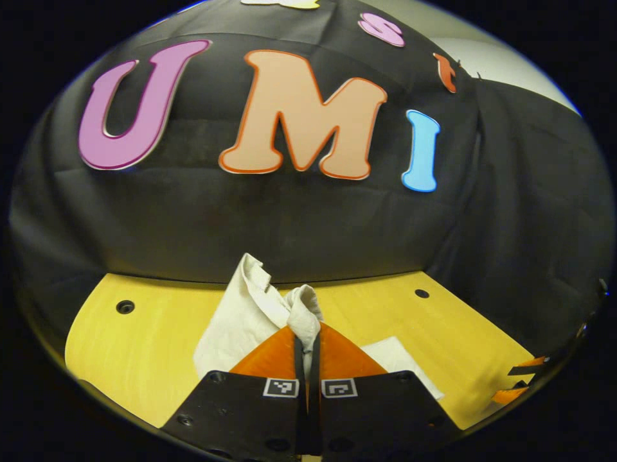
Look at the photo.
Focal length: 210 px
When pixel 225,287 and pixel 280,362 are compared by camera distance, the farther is pixel 225,287.
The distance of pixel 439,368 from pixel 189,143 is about 0.692 m.
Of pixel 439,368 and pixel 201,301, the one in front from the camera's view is pixel 439,368.
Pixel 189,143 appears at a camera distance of 0.284 m.
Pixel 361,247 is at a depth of 0.541 m.
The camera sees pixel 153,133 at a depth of 0.243 m.
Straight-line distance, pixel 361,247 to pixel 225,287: 0.378 m.
